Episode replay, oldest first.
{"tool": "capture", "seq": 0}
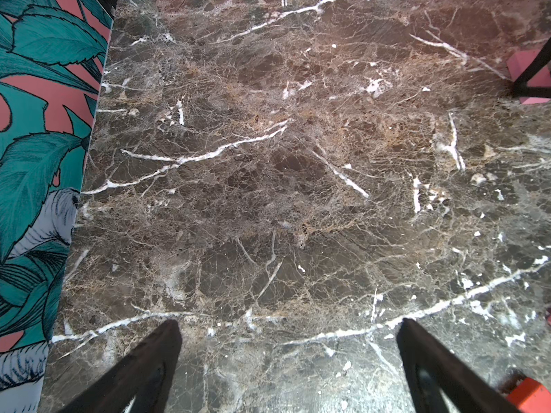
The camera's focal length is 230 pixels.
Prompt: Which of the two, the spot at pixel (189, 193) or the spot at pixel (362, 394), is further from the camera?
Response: The spot at pixel (189, 193) is the farther one.

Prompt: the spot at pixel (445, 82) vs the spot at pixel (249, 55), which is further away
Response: Farther: the spot at pixel (249, 55)

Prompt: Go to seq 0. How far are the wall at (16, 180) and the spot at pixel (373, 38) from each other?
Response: Best guess: 0.488 m.

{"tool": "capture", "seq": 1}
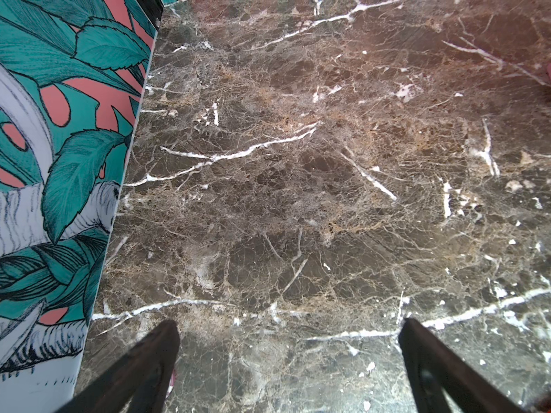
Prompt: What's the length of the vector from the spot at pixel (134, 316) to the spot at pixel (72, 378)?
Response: 0.134 m or so.

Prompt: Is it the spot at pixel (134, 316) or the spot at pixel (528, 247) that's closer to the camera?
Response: I'd say the spot at pixel (528, 247).

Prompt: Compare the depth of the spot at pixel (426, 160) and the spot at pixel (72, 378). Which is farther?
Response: The spot at pixel (72, 378) is further away.

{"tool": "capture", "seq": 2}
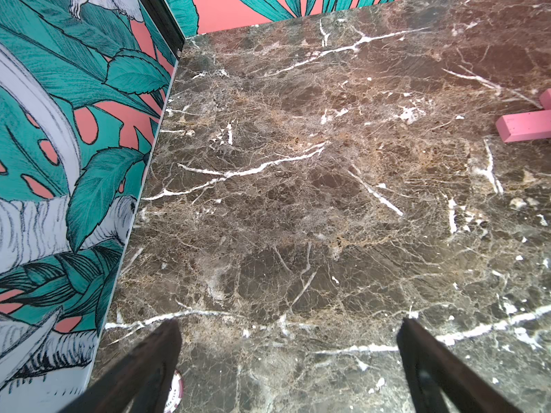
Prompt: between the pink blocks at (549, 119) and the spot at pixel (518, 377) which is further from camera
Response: My answer is the pink blocks at (549, 119).

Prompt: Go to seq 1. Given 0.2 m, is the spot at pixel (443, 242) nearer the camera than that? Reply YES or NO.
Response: NO

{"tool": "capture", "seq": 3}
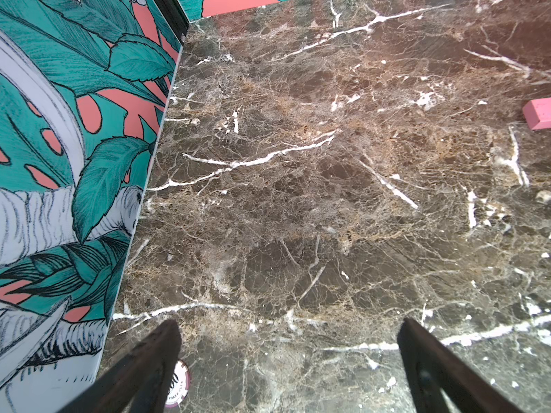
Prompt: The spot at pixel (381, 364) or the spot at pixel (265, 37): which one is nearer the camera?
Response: Pretty sure it's the spot at pixel (381, 364).

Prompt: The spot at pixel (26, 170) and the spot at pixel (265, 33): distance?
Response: About 0.382 m, straight-line.

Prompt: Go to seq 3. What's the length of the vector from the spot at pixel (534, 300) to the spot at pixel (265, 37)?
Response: Around 0.482 m, point to point.

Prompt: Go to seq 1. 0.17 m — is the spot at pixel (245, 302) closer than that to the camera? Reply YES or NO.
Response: NO

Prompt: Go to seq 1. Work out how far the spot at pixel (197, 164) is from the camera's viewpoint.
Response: It's roughly 0.329 m from the lens.

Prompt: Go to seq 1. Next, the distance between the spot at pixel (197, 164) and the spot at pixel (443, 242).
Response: Just about 0.316 m.

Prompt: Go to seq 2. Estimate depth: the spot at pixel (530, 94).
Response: 0.284 m.

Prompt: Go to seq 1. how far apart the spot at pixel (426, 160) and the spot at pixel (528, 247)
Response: They're about 0.126 m apart.

